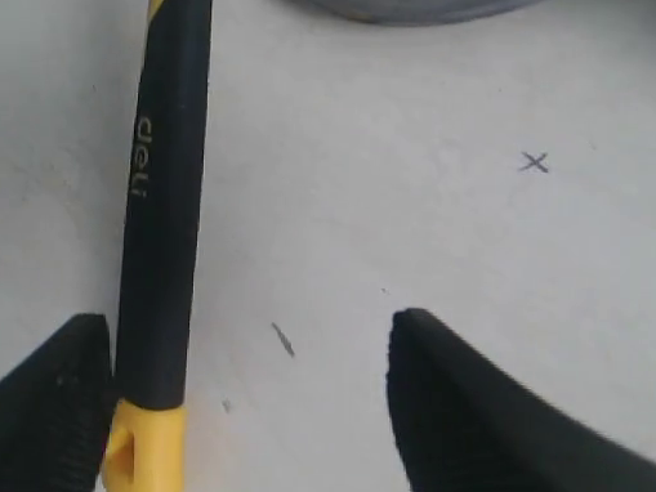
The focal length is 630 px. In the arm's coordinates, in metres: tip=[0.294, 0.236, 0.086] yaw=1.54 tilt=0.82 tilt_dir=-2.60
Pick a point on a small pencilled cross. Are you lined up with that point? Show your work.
Small pencilled cross: pixel (532, 164)
Spot straight below the gripper: (408, 373)
Error right in the image ≈ 0.045 m
Error up in the image ≈ 0.066 m
Image right, in the arm's axes = (cos(yaw), sin(yaw)) = (cos(1.54), sin(1.54)) = (0.031, 1.000)
Image up, in the arm's axes = (-sin(yaw), cos(yaw)) = (-1.000, 0.031)
Move = error right × image right + error up × image up = 0.045 × (0.031, 1.000) + 0.066 × (-1.000, 0.031) = (-0.065, 0.047) m
Target = tip + move = (0.294, 0.236) + (-0.065, 0.047) = (0.229, 0.283) m
Length of the move = √((-0.065)² + 0.047²) = 0.080 m
Lined up (within 0.02 m)? 0.080 ≥ 0.02, so no
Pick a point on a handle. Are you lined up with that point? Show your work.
Handle: pixel (163, 182)
Spot straight below the gripper: (408, 373)
Error right in the image ≈ -0.063 m
Error up in the image ≈ 0.059 m
Image right, in the arm's axes = (cos(yaw), sin(yaw)) = (cos(1.54), sin(1.54)) = (0.031, 1.000)
Image up, in the arm's axes = (-sin(yaw), cos(yaw)) = (-1.000, 0.031)
Move = error right × image right + error up × image up = -0.063 × (0.031, 1.000) + 0.059 × (-1.000, 0.031) = (-0.061, -0.061) m
Target = tip + move = (0.294, 0.236) + (-0.061, -0.061) = (0.233, 0.175) m
Length of the move = √((-0.061)² + (-0.061)²) = 0.086 m
Lined up (within 0.02 m)? 0.086 ≥ 0.02, so no
